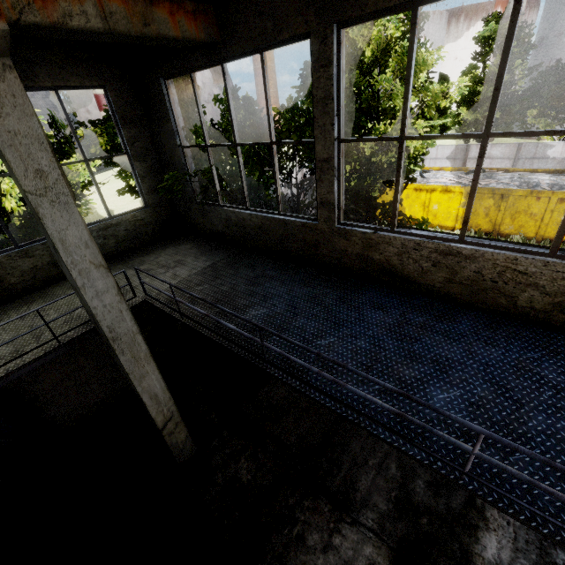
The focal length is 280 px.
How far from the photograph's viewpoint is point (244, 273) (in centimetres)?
570

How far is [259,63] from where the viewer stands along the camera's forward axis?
2244 inches

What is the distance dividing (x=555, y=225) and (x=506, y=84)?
39.9 ft

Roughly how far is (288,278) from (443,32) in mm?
60225

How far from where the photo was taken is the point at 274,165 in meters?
5.16

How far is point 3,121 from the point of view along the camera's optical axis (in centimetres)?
298

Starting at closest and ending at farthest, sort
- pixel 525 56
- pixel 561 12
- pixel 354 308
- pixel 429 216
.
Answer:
1. pixel 354 308
2. pixel 429 216
3. pixel 525 56
4. pixel 561 12

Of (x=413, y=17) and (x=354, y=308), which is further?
(x=354, y=308)

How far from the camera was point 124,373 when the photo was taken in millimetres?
5027

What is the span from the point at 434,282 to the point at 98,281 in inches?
195

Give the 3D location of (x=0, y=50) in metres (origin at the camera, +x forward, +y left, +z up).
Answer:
(2.78, 2.77, 2.28)

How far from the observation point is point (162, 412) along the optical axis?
18.4 feet

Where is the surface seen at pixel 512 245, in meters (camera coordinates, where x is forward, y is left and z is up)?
(3.51, -2.86, 0.46)

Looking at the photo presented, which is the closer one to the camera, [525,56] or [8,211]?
[8,211]

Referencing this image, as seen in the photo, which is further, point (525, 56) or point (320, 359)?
point (525, 56)

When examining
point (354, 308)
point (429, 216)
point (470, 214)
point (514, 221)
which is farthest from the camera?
point (429, 216)

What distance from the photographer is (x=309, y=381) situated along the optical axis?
3.28 meters

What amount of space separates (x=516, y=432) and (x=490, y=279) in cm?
193

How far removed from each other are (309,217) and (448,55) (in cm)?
9325

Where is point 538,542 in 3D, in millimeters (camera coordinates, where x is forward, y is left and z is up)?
(4855, -4393, -4469)

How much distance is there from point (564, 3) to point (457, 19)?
4363 cm

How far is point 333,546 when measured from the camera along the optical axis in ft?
16.7

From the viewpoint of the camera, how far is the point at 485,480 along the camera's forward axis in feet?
7.14
